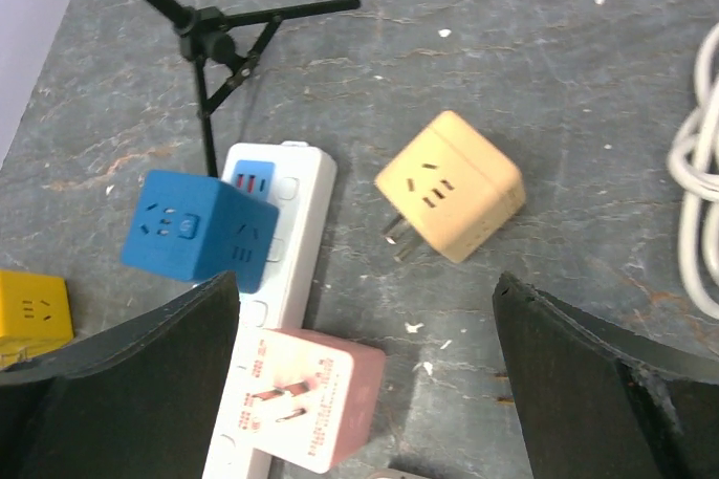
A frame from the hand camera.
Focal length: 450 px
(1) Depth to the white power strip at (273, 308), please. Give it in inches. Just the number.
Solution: 11.1
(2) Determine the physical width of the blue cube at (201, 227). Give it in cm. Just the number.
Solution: 5.7
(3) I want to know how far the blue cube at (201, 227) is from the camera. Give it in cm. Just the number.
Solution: 24.3
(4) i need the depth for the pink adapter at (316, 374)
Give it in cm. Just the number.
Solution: 23.0
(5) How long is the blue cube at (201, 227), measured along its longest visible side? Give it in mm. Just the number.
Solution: 81
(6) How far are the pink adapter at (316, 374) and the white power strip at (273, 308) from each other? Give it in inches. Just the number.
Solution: 2.6
